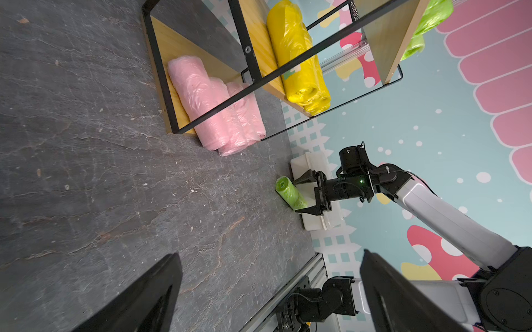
<question>In the camera view, does sliding the yellow trash-bag roll at pixel [289, 35] away from the pale pink roll at pixel [189, 76] mean moving it right or left?</question>
<answer>Right</answer>
<question>Which direction, left or right, is a sideways-moving arm going if it passes over the yellow trash-bag roll at pixel [289, 35] before the pale pink roll at pixel [189, 76]?</question>
<answer>Left</answer>
